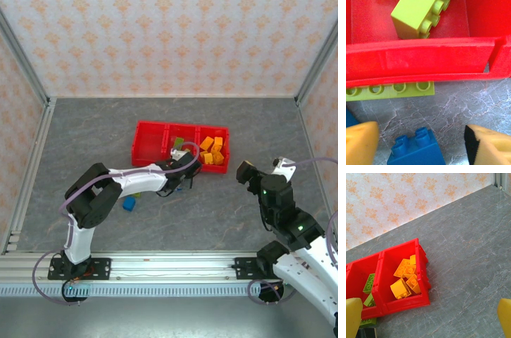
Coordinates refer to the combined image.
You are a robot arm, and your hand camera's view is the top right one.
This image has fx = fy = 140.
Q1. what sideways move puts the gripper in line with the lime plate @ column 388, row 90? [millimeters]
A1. 22 mm left.

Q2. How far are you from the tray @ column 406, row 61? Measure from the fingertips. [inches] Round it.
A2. 2 in.

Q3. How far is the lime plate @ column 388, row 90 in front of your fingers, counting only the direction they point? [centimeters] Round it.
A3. 1 cm.

